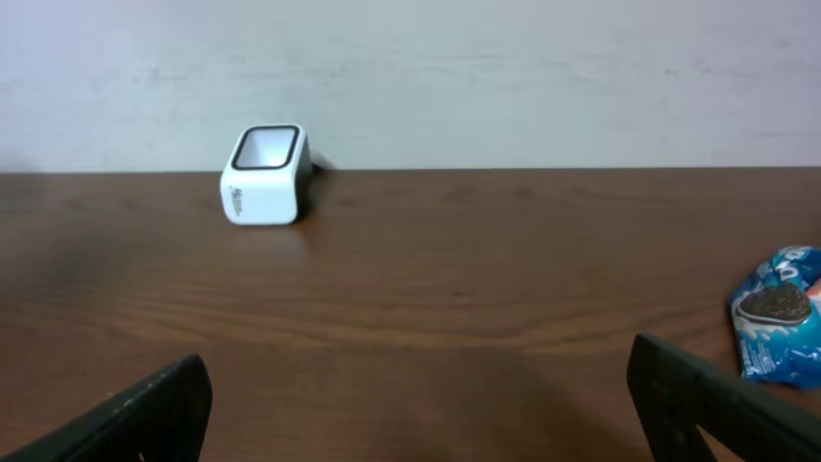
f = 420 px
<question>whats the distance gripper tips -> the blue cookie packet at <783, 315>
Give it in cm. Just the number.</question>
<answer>32.4</answer>
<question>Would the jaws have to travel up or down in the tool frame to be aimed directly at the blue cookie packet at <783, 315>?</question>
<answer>down</answer>
